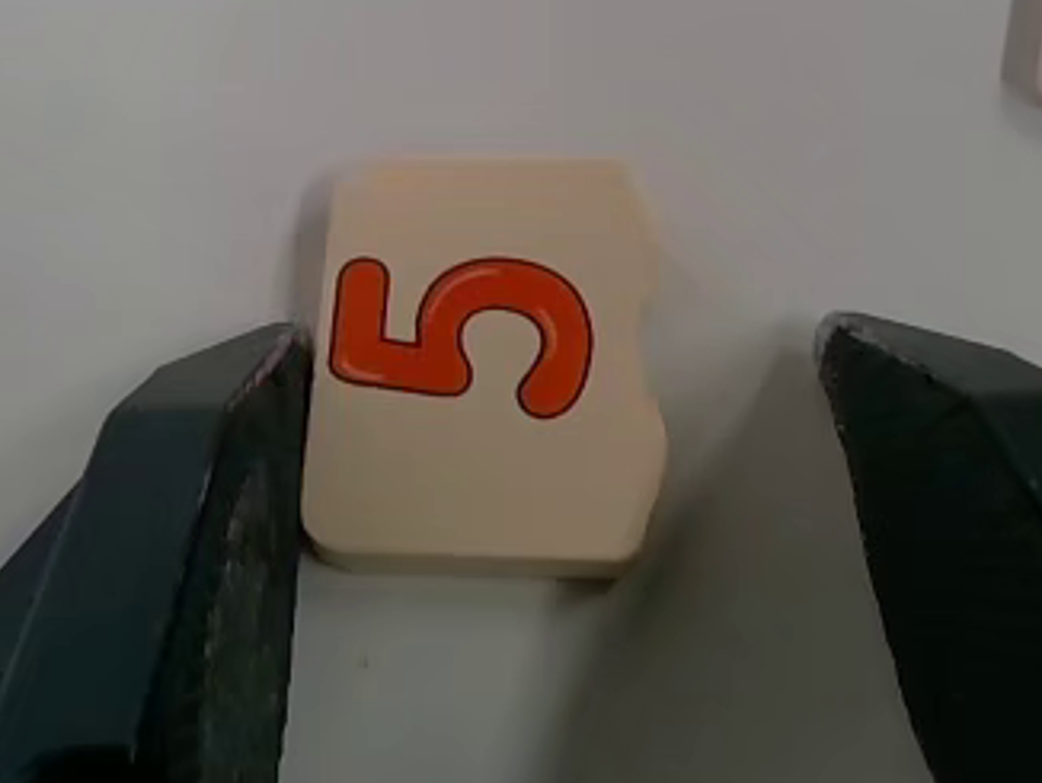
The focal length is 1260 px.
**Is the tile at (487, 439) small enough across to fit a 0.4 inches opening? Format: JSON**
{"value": false}

